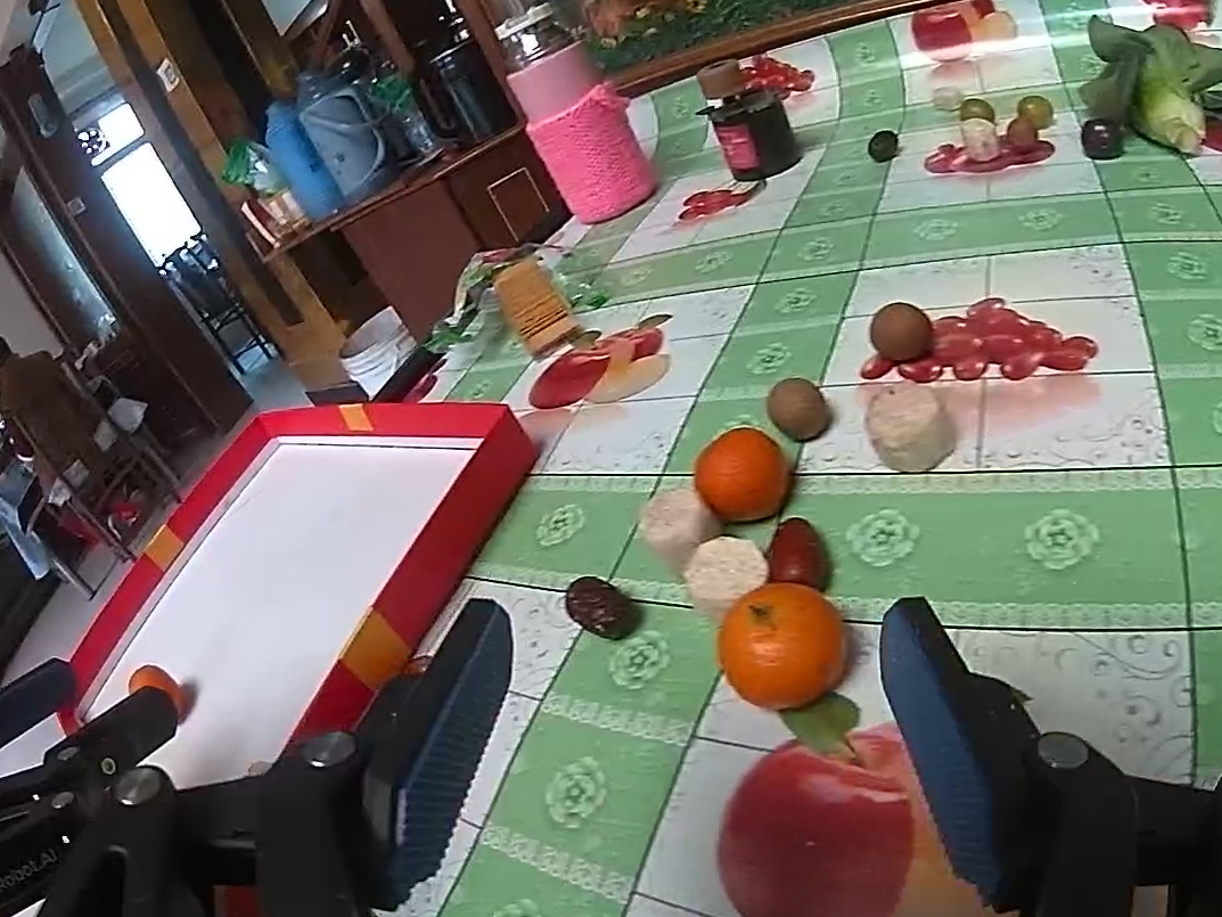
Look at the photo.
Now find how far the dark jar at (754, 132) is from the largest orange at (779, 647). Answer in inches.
Just about 16.1 inches.

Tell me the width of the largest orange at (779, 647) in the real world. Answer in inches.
I'd estimate 1.3 inches.

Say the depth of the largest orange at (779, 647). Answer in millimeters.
I'd say 171 millimeters.

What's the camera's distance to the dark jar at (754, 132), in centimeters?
Its depth is about 47.5 centimeters.

